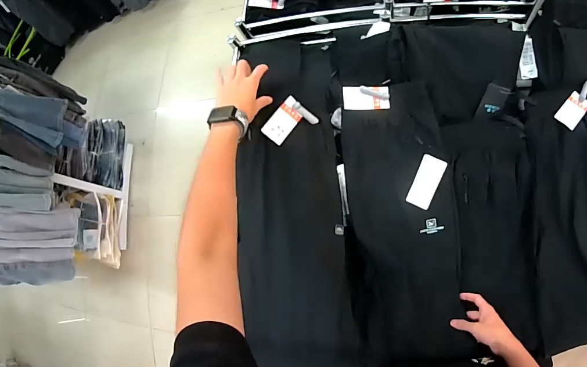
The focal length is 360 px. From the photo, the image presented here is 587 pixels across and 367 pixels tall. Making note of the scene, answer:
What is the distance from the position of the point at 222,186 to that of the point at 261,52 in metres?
0.49

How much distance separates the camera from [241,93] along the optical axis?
1.917ft

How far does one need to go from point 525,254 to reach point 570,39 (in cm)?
45.9

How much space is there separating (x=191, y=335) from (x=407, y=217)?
1.634ft

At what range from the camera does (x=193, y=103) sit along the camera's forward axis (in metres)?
1.99

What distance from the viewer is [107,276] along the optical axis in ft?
6.85

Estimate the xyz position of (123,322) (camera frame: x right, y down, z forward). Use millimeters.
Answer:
(-1043, 791, 1821)

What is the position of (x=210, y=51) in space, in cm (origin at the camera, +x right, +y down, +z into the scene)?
(-53.0, -76.8, 200.8)

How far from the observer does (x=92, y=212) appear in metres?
1.88

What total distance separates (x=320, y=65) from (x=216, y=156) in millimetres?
407

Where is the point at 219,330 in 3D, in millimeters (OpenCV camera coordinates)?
(-73, 131, 303)

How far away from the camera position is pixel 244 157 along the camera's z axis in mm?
685

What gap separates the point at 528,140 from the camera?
579 millimetres

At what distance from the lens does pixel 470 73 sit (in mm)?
638

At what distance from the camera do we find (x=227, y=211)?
0.44 meters

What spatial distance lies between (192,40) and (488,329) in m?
2.21

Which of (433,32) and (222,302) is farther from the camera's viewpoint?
(433,32)

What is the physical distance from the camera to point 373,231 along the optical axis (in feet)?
2.26

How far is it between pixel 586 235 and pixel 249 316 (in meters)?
0.69
